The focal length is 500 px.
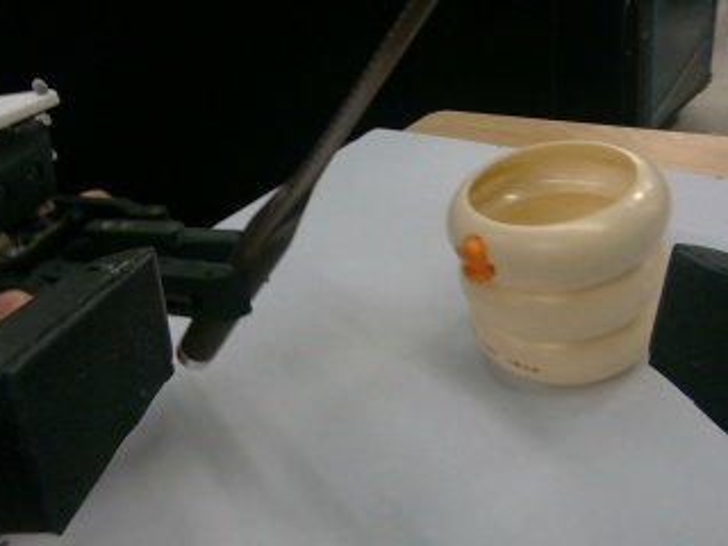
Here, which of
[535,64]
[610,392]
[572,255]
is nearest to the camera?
[572,255]

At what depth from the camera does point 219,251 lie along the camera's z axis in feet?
0.71

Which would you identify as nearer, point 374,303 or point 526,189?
point 526,189

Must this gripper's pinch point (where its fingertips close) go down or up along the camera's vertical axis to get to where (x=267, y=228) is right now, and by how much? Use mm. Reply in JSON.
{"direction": "up", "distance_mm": 25}

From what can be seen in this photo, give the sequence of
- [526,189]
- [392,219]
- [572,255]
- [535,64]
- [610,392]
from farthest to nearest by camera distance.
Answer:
[535,64] → [392,219] → [526,189] → [610,392] → [572,255]

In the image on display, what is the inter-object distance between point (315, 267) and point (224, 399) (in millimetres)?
139

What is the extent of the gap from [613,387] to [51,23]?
3.739 ft

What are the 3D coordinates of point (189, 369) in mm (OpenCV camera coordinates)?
(-129, 72, 368)

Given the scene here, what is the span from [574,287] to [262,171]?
47.00 inches

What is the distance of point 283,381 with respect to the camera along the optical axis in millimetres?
327

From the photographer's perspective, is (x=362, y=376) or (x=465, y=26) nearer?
(x=362, y=376)

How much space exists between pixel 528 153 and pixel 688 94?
6.083ft

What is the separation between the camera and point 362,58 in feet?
4.49

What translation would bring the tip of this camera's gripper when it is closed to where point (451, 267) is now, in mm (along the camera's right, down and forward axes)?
(54, -13, 254)

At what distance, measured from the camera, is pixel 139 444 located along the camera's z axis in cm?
32.2

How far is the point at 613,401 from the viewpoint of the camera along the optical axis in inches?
9.54

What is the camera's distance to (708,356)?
8.0 centimetres

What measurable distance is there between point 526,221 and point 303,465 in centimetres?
18.5

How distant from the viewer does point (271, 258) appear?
0.19 meters

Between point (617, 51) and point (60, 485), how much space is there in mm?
1635

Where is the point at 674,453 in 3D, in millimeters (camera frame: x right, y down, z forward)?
(137, 80, 213)

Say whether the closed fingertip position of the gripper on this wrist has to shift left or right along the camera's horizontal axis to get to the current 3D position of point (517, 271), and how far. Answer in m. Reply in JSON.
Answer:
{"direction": "right", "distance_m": 0.056}

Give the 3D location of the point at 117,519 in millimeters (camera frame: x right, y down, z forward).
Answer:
(-140, 140, 281)

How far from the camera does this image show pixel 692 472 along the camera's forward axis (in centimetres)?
20.5

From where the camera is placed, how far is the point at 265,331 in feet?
1.24

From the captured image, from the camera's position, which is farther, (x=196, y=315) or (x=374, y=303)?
(x=374, y=303)

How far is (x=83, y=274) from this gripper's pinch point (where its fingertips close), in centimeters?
6.6
